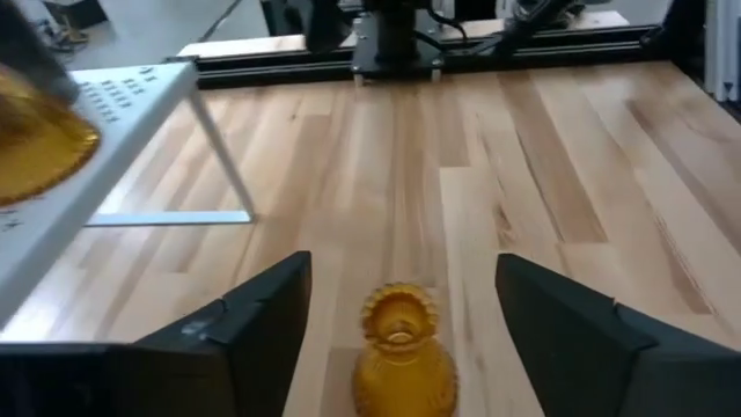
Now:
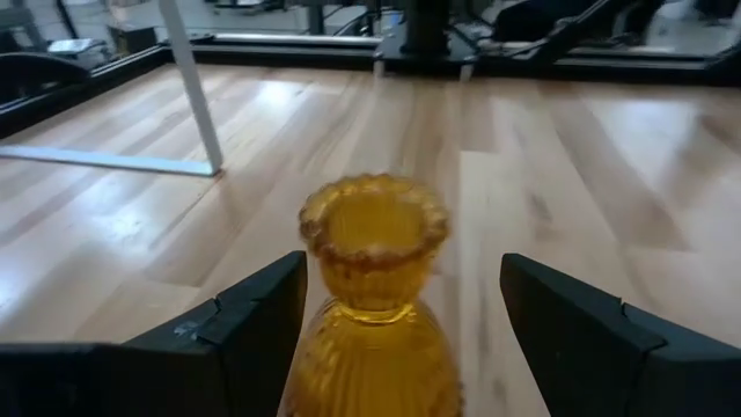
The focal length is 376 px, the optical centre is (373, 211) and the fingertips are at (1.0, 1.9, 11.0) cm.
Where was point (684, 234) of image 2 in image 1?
[605, 229]
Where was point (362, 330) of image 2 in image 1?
[395, 369]
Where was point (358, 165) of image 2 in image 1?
[362, 196]
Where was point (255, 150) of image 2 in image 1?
[275, 189]
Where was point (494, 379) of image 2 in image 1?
[477, 357]
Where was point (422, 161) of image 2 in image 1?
[410, 182]
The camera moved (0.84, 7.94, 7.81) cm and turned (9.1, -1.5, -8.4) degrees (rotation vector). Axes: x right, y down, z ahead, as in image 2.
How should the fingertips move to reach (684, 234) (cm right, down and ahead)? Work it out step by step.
In image 1: (605, 229)
Lens distortion: small
Corrected for the turn = (605, 229) rotated by (-9.1, 1.5, 8.4) degrees = (616, 327)
Parallax in y = 327 - 234 = 93 px
Pixels from centre = 327 - 211 = 116 px
Depth = (focal length * move down - pixels from centre * move ahead) / parallax = (376 * 7.94 - 116 * 7.81) / 93 = (2985.44 - 905.96) / 93 = 2079.48 / 93 = 22.4 cm
Right of the camera ~ 18.8 cm
Down from the camera ~ 1.4 cm
Offset = (right, down, depth) - fingertips = (18.8, 1.4, 22.4) - (1.0, 1.9, 11.0) = (17.8, -0.5, 11.4) cm
Between the fingers? no
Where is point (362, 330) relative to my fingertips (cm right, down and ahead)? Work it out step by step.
In image 1: (395, 369)
Lens distortion: small
Corrected for the turn = (395, 369) rotated by (-9.1, 1.5, 8.4) degrees = (377, 447)
Parallax in y = 447 - 330 = 117 px
Pixels from centre = 447 - 211 = 236 px
Depth = (focal length * move down - pixels from centre * move ahead) / parallax = (376 * 7.94 - 236 * 7.81) / 117 = (2985.44 - 1843.16) / 117 = 1142.28 / 117 = 9.8 cm
Right of the camera = (x - centre x) * depth / focal length = (362 - 373) * 9.8 / 376 = -0.3 cm
Down from the camera = (y - centre y) * depth / focal length = (330 - 211) * 9.8 / 376 = 3.1 cm
Offset = (right, down, depth) - fingertips = (-0.3, 3.1, 9.8) - (1.0, 1.9, 11.0) = (-1.3, 1.2, -1.2) cm
Between the fingers? yes
